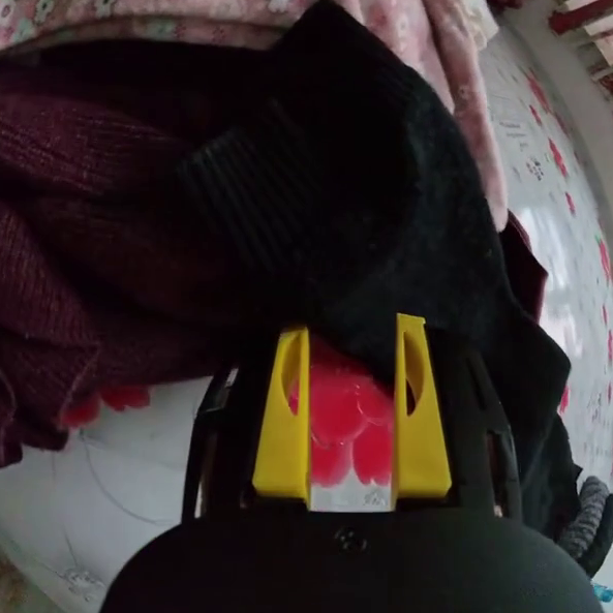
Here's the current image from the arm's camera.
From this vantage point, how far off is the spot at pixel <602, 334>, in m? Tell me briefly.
0.604 m, roughly.
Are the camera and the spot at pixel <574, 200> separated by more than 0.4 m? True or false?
True.
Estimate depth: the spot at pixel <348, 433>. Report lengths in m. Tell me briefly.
Approximately 0.213 m.
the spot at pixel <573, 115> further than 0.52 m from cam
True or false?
True.
